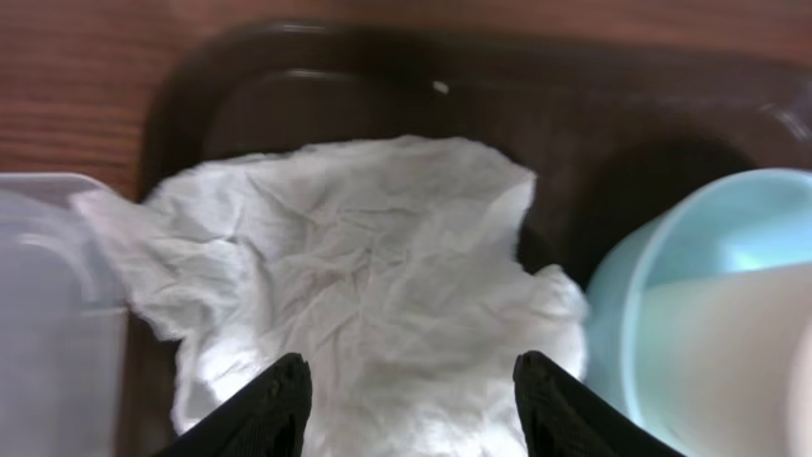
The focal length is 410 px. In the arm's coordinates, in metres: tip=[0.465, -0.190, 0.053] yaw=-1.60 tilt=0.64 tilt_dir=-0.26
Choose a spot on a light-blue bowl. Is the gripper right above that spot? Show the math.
Light-blue bowl: pixel (737, 229)
Spot straight below the gripper: (382, 349)
Gap right in the picture ≈ 0.138 m
Gap up in the picture ≈ 0.045 m
Picture right, in the arm's axes = (cos(yaw), sin(yaw)) = (cos(-1.60), sin(-1.60)) = (-0.029, -1.000)
Picture up, in the arm's axes = (-sin(yaw), cos(yaw)) = (1.000, -0.029)
Move = gap right · picture right + gap up · picture up = 0.138 · (-0.029, -1.000) + 0.045 · (1.000, -0.029) = (0.041, -0.139) m
Goal = tip + move = (0.465, -0.190) + (0.041, -0.139) = (0.506, -0.329) m
Length of the move = √(0.041² + (-0.139)²) = 0.145 m
Lined up (within 0.02 m)? 0.145 ≥ 0.02, so no
